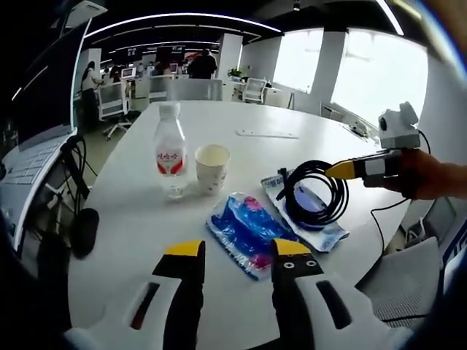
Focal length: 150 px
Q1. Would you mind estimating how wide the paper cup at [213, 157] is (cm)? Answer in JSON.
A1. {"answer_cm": 5.6}

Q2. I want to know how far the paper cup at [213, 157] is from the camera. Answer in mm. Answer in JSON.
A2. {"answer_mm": 310}

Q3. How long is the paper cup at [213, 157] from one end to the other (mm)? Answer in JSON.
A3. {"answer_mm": 100}

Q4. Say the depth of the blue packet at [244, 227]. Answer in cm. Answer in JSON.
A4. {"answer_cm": 23.1}

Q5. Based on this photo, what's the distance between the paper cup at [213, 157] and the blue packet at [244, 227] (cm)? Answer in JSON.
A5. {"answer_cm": 15.4}

